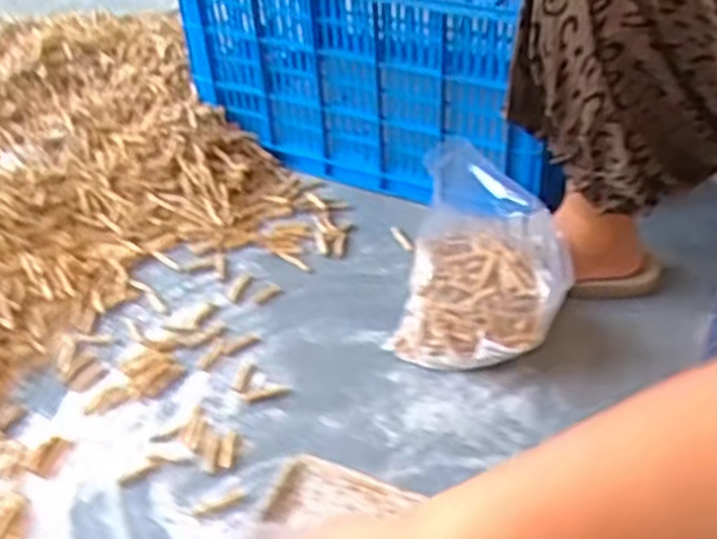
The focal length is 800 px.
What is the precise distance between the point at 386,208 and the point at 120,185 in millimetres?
383

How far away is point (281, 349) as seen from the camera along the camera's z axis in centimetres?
95.5

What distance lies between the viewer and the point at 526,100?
0.847 metres

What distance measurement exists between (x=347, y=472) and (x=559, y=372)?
33.7 centimetres

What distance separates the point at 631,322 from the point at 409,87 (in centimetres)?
41.2

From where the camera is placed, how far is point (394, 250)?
1078mm

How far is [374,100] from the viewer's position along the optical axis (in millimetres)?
1103

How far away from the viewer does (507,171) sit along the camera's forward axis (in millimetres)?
1072

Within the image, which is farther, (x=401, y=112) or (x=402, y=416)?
(x=401, y=112)

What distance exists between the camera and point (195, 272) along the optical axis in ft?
3.518

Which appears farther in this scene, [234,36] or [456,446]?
[234,36]

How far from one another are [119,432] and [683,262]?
28.03 inches

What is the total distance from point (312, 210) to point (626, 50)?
51.8 centimetres

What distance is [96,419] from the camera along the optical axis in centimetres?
89.7

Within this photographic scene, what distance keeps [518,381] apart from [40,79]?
2.944 feet

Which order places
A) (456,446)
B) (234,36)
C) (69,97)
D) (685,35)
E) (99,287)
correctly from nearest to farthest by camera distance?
1. (685,35)
2. (456,446)
3. (99,287)
4. (234,36)
5. (69,97)

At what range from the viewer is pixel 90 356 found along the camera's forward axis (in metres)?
0.959

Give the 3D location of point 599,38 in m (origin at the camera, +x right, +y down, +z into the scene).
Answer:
(0.228, -0.219, 0.756)

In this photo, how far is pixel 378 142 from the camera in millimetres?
1139

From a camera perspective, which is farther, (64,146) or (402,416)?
(64,146)

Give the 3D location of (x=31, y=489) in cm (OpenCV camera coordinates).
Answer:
(-33.3, 22.4, 82.7)

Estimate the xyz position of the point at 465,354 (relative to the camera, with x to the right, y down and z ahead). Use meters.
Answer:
(0.117, 0.093, 0.878)

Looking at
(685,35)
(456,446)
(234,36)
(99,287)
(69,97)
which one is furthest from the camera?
(69,97)
